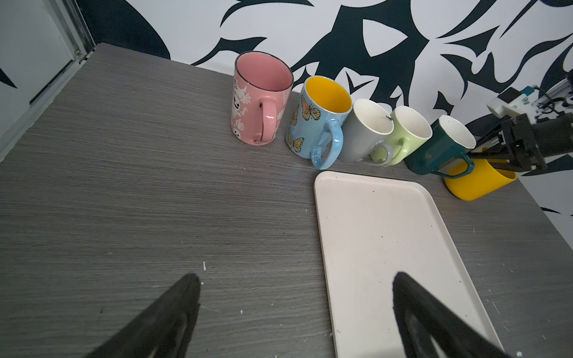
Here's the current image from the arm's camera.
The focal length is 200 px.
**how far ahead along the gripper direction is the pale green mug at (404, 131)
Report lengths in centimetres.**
29.0 centimetres.

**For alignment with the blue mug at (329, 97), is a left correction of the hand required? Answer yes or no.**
No.

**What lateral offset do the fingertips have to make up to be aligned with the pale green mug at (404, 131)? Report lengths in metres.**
Right by 0.202 metres.

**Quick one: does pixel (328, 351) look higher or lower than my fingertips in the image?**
Lower.

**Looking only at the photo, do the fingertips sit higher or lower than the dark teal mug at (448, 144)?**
Lower.

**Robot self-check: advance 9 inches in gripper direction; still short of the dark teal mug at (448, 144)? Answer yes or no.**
Yes.

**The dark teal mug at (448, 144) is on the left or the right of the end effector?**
Right.

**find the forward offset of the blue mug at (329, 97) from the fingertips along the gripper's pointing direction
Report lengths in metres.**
0.307 metres.

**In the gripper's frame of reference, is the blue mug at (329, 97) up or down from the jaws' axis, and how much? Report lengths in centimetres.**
Up by 3.8 centimetres.

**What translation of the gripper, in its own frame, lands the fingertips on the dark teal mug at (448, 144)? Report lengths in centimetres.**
Right by 30.3 centimetres / down by 4.3 centimetres / forward by 30.6 centimetres.

